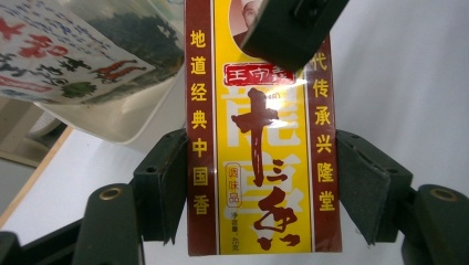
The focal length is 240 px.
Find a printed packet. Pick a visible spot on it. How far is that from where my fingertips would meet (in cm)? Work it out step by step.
Where the fingertips would meet: at (256, 146), depth ≈ 11.2 cm
Printed packet: at (262, 195), depth ≈ 8.4 cm
Forward = object depth − fingertip depth = 8.4 − 11.2 = -2.8 cm
Right of the fingertips ≈ 0.0 cm
Down from the fingertips ≈ 1.6 cm
Total distance = √(forward² + right² + down²) = √((-2.8)² + 0.0² + 1.6²) = 3.2 cm
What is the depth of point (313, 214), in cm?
8.3
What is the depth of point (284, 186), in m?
0.08
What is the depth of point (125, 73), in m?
0.21
